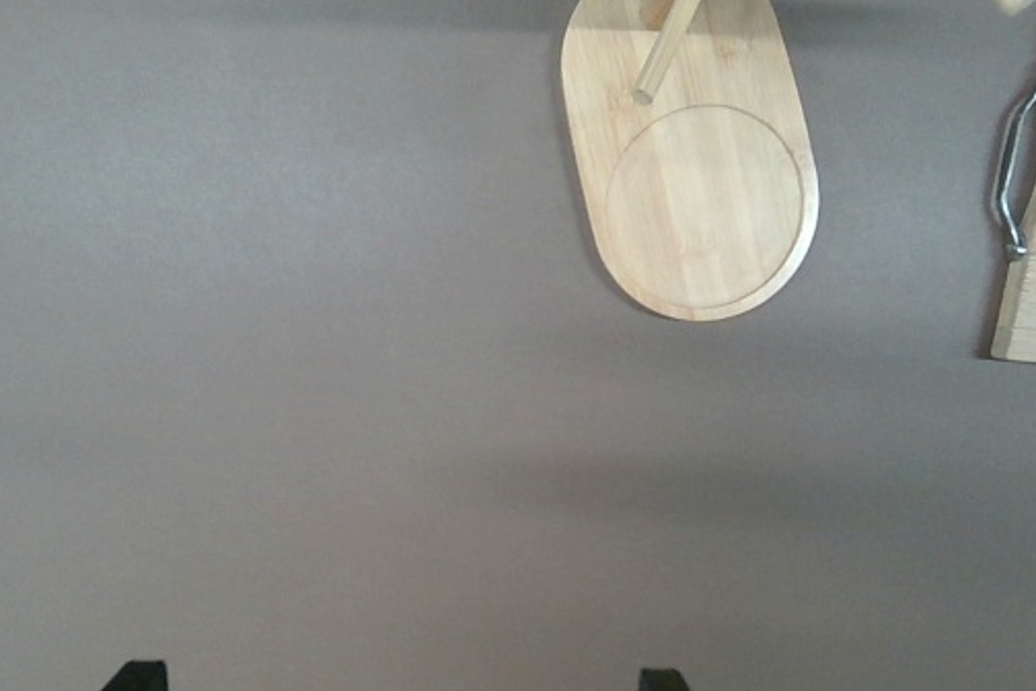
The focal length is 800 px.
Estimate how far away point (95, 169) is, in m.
0.500
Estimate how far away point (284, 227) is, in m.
0.504
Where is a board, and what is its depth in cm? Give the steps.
Pixel: (697, 179)
Edge pixels: (577, 157), (799, 107)
Size in pixels = sqrt((799 - 577)**2 + (157 - 107)**2) = 228 px
Actual size ~ 13.5 cm
Depth = focal length * actual size / size in pixels = 800 * 13.5 / 228 = 47.4 cm
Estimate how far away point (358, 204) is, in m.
0.500
